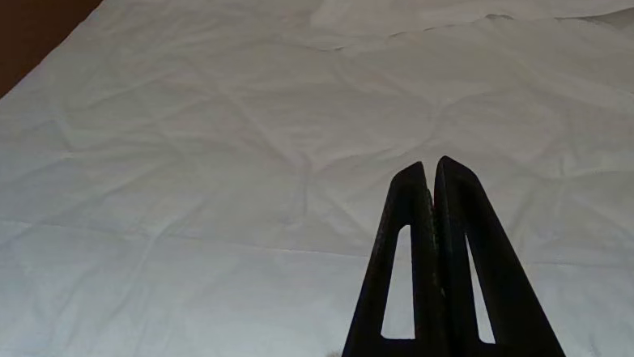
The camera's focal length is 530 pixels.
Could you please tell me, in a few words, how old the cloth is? Sorry, the photo can't show that.
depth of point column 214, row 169 About 26.9 inches.
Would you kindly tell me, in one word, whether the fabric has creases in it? Yes
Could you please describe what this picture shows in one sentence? A black gripper with two closed, pointed fingers is held over a wrinkled white cloth, with a brown area in the top left corner.
